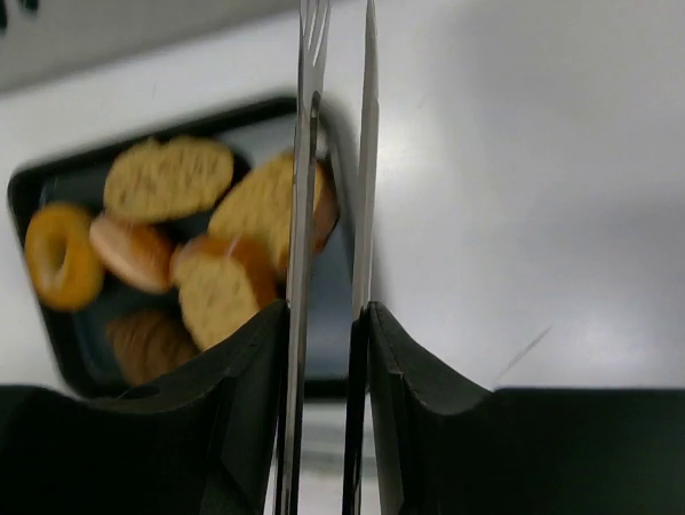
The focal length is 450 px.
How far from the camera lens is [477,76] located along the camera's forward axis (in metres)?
0.29

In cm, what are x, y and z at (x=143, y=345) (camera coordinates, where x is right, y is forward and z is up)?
(-16.7, 37.8, -7.4)

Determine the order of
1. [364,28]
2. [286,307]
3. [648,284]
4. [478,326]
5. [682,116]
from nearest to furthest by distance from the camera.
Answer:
[286,307] < [682,116] < [648,284] < [364,28] < [478,326]

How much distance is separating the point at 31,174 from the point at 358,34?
333 mm

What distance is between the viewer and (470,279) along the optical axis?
1.046 feet

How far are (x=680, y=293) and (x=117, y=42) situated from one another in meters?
0.45

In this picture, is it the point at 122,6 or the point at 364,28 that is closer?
the point at 364,28

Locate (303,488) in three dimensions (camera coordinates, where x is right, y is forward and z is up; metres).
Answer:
(-0.035, 0.403, -0.207)

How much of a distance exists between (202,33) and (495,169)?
0.24m

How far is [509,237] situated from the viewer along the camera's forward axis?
0.30 m

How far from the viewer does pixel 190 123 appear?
1.138 feet

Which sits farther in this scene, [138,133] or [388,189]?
[138,133]

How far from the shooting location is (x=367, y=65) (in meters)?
0.30

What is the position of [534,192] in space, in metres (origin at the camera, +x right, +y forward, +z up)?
(0.126, 0.291, 0.042)

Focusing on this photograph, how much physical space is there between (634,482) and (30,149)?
20.88 inches

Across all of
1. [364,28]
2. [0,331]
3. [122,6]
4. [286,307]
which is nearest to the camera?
[286,307]

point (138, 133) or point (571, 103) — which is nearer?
point (571, 103)

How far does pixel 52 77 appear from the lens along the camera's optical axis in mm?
398

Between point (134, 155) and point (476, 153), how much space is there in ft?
0.87

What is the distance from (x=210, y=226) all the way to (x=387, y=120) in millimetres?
158

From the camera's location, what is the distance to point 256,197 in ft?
1.10

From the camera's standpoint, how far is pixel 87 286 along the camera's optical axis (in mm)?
403

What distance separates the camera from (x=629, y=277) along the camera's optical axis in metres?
0.28
